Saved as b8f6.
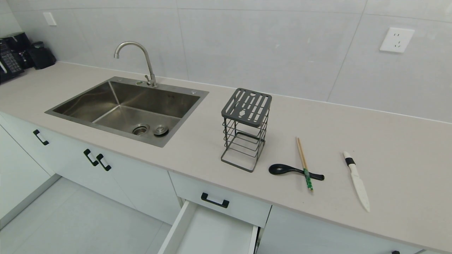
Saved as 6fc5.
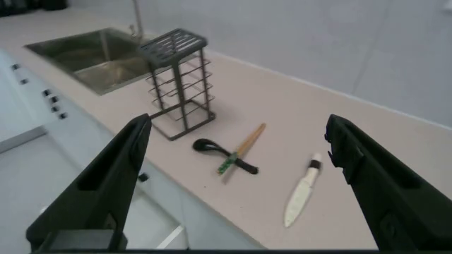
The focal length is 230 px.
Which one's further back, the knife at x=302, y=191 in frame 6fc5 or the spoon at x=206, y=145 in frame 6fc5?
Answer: The spoon is deeper.
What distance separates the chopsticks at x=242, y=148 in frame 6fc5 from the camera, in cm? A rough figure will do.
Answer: Close to 53 cm.
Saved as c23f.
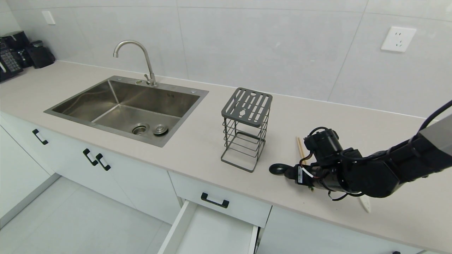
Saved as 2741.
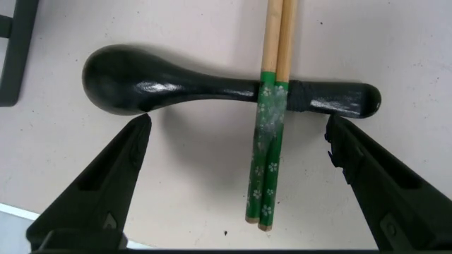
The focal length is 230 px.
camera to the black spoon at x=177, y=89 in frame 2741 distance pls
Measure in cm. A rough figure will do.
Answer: About 12 cm from the camera.
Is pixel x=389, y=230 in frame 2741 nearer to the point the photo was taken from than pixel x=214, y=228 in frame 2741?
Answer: Yes
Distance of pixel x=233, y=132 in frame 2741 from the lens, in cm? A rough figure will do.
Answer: The camera is 15 cm from pixel x=233, y=132 in frame 2741.
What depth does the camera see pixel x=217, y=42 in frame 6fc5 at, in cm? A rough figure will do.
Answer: That's 102 cm.
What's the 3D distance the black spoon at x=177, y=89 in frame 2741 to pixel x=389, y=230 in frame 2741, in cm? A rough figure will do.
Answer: Straight line: 11 cm.
